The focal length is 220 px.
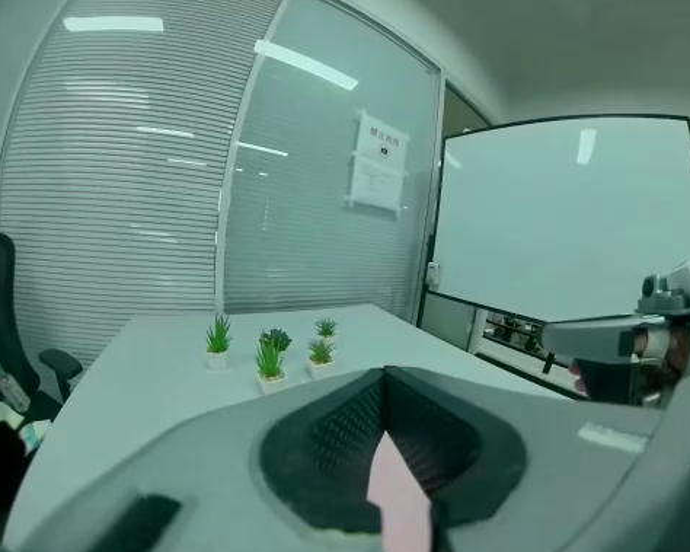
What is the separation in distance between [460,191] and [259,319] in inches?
42.67

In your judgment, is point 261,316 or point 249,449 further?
point 261,316

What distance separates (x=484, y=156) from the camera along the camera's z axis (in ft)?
2.773

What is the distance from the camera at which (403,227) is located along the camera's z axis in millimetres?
1208

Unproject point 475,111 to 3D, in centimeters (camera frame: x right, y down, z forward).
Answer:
(106.5, -140.0, 136.6)

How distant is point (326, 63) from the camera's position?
0.789m

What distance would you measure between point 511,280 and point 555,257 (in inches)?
8.25

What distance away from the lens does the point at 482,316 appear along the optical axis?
6.204 feet

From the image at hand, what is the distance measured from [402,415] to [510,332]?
260.5cm

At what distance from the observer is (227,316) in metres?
0.768

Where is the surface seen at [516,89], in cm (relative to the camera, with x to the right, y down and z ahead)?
(182.7, -207.6, 149.1)

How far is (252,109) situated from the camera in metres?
0.728

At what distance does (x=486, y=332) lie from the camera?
7.018 ft

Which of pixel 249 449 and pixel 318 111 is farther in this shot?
pixel 318 111

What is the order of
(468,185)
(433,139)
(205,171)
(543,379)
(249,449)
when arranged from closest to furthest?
(249,449) → (205,171) → (468,185) → (433,139) → (543,379)

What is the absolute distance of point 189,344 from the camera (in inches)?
21.50

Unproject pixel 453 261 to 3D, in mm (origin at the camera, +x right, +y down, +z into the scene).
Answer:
(545, -71, 1021)

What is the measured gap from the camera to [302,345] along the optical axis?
63.4 centimetres

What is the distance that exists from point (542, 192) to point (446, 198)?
18.84 inches

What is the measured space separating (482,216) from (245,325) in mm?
1089

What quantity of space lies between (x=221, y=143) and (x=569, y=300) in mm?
1467

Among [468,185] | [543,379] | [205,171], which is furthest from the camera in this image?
[543,379]

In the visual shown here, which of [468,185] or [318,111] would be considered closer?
[318,111]
